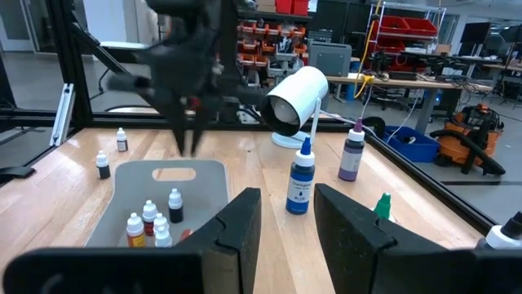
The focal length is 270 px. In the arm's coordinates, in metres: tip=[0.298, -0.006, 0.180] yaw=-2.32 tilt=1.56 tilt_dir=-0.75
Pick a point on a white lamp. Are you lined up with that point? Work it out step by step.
White lamp: pixel (290, 102)
Going straight down, the gripper lands: below the picture
Offset right in the picture ≈ 0.047 m
Offset up in the picture ≈ 0.416 m
Picture right, in the arm's axes = (cos(yaw), sin(yaw)) = (cos(-2.32), sin(-2.32)) = (-0.681, -0.732)
Picture up, in the arm's axes = (-sin(yaw), cos(yaw)) = (0.732, -0.681)
Move = offset right × picture right + offset up × picture up = 0.047 × (-0.681, -0.732) + 0.416 × (0.732, -0.681) = (0.273, -0.318) m
Goal = tip + move = (0.298, -0.006) + (0.273, -0.318) = (0.571, -0.324) m
Length of the move = √(0.273² + (-0.318)²) = 0.419 m
Lined up (within 0.02 m)? 0.419 ≥ 0.02, so no
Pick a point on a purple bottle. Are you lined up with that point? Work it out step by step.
Purple bottle: pixel (354, 143)
Going straight down, the gripper lands: below the picture
Offset right in the picture ≈ 0.150 m
Offset up in the picture ≈ 0.326 m
Picture right, in the arm's axes = (cos(yaw), sin(yaw)) = (cos(-2.32), sin(-2.32)) = (-0.681, -0.732)
Picture up, in the arm's axes = (-sin(yaw), cos(yaw)) = (0.732, -0.681)
Move = offset right × picture right + offset up × picture up = 0.150 × (-0.681, -0.732) + 0.326 × (0.732, -0.681) = (0.136, -0.332) m
Goal = tip + move = (0.298, -0.006) + (0.136, -0.332) = (0.434, -0.338) m
Length of the move = √(0.136² + (-0.332)²) = 0.359 m
Lined up (within 0.02 m)? 0.359 ≥ 0.02, so no
